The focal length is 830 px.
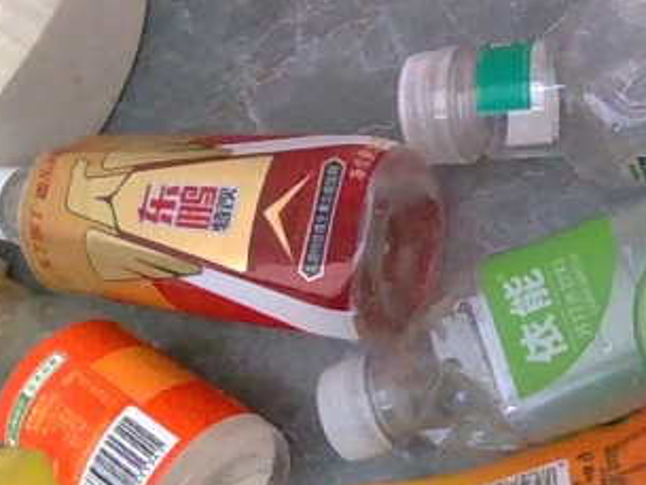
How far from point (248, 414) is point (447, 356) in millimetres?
73

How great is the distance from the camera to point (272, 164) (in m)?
0.271

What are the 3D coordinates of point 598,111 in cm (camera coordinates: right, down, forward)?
(8.1, -3.9, 23.5)

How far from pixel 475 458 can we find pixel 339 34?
18.4 centimetres

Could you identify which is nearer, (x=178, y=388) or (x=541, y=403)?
(x=541, y=403)

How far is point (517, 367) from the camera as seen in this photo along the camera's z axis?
0.754 ft

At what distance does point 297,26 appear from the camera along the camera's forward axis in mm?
358

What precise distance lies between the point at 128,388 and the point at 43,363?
0.037 m

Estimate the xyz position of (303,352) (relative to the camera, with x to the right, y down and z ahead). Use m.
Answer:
(-0.006, 0.041, 0.324)

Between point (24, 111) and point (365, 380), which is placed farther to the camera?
point (24, 111)

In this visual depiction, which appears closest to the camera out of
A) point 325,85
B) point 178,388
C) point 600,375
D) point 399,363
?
point 600,375

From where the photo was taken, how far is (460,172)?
0.310 m

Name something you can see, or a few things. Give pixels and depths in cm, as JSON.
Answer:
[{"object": "red-and-gold bottle", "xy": [206, 225], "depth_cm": 27.6}, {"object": "green-labelled bottle", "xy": [630, 303], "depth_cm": 21.8}]

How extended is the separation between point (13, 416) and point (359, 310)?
126mm

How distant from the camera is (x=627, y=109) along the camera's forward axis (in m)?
0.229

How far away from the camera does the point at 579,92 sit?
240 millimetres

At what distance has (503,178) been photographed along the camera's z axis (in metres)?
0.302

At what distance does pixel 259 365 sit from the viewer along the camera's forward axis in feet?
1.086
